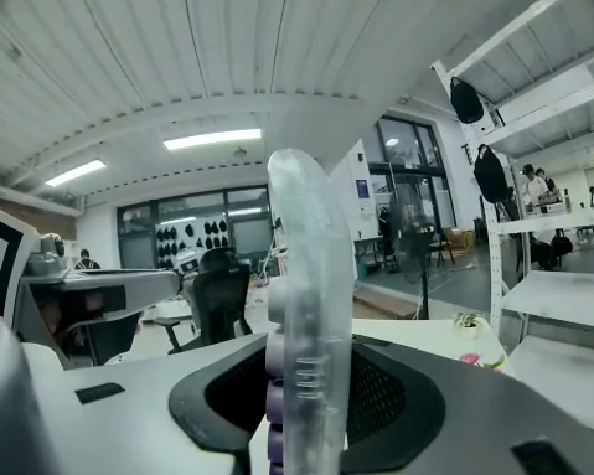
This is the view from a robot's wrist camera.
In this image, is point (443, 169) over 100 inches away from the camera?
yes
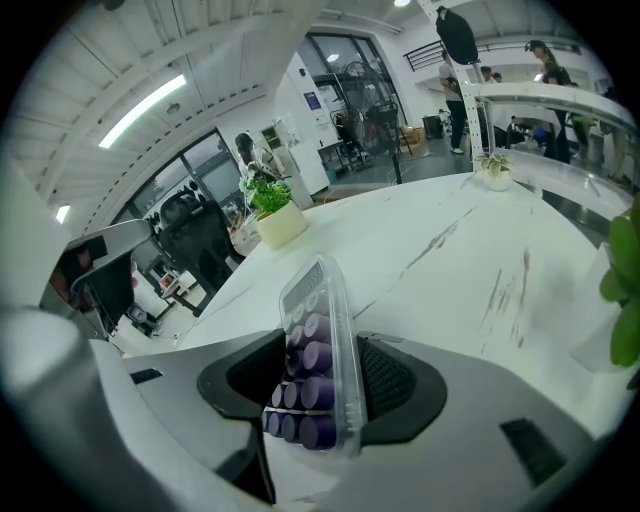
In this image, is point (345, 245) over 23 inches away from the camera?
no
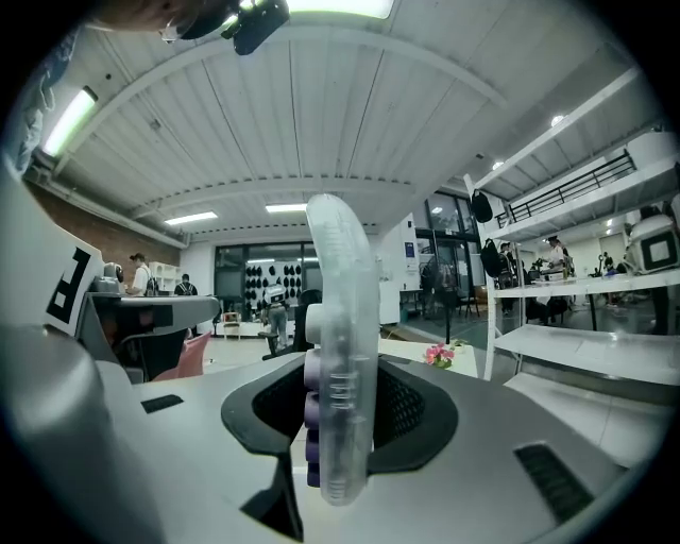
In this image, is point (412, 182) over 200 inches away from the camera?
no
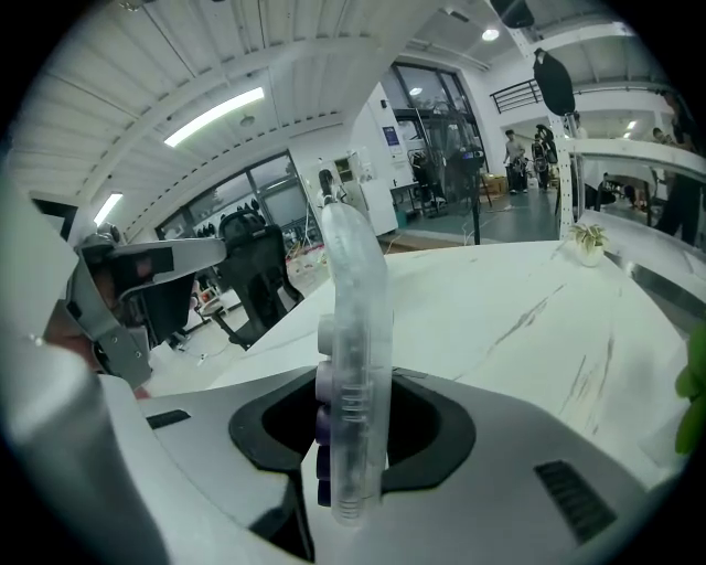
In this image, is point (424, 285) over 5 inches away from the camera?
yes
